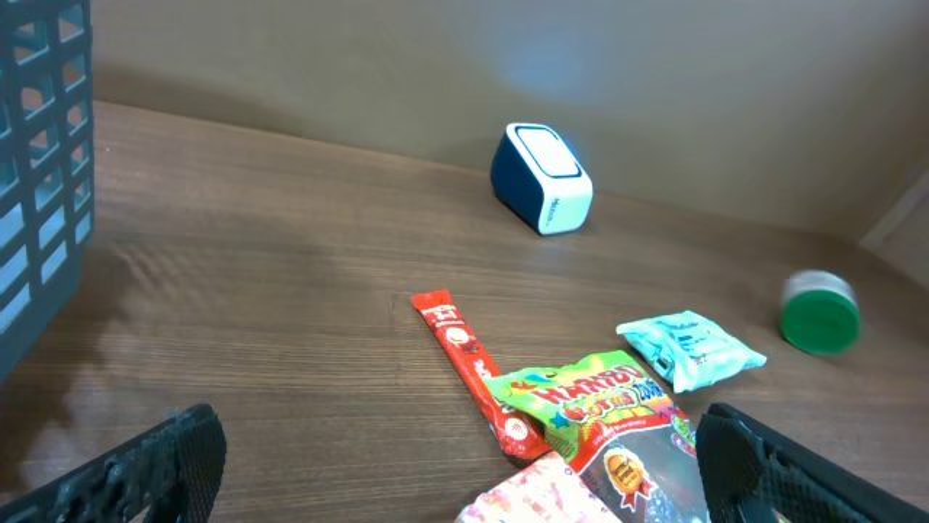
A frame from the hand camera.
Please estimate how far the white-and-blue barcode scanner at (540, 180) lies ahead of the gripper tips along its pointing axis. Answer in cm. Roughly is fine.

44 cm

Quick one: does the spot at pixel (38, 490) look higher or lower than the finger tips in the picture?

lower

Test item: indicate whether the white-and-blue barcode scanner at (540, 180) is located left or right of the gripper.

right

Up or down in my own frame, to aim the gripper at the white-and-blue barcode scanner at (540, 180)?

down

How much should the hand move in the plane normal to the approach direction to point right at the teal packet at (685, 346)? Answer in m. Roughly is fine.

0.19 m to the right, 0.16 m down

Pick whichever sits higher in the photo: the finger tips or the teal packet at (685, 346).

the teal packet at (685, 346)

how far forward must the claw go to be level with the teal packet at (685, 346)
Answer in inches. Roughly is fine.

10 in

